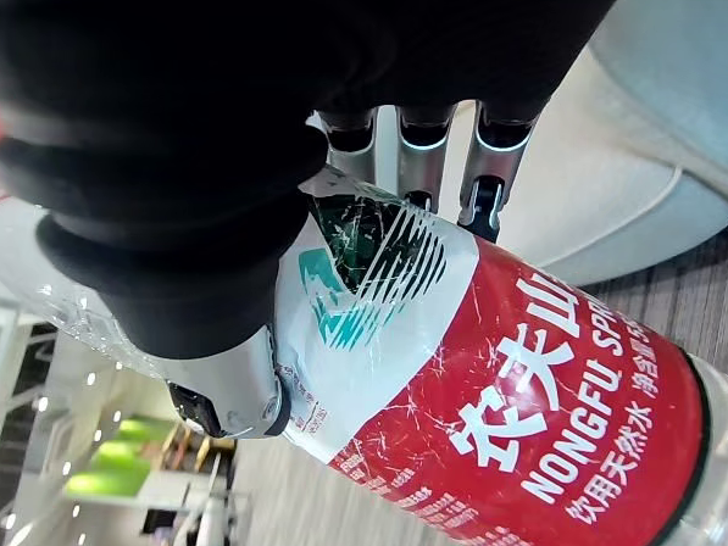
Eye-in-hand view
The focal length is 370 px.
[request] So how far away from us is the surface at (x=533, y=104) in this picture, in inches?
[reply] The surface at (x=533, y=104) sits about 3.3 in away.
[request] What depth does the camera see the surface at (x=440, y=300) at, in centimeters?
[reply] The camera is 8.5 cm from the surface at (x=440, y=300).
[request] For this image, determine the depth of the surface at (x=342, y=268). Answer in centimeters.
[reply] Somewhere near 8.5 cm.
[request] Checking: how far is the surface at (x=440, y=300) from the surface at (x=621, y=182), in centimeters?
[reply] That's roughly 42.7 cm.
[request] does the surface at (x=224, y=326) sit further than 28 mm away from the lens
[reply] yep
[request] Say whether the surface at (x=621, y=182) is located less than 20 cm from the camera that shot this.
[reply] nope
